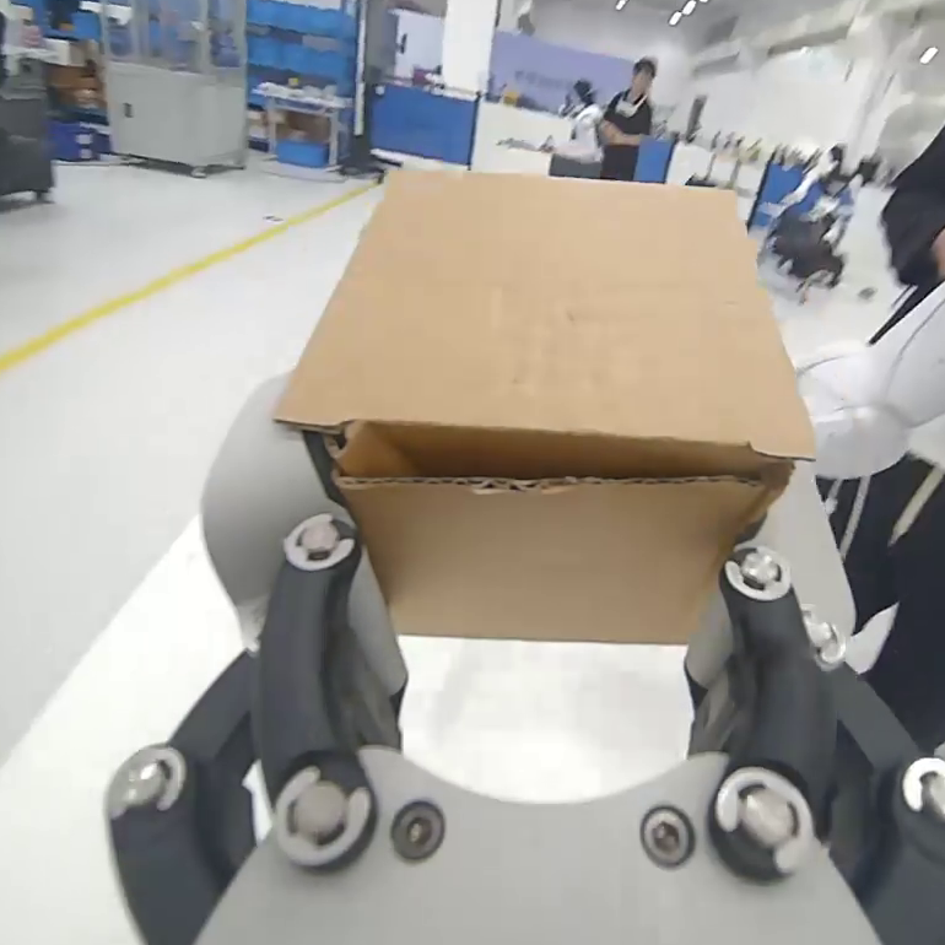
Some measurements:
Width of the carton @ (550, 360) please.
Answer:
Best guess: 8 centimeters.
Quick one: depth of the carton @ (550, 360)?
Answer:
10 centimeters.
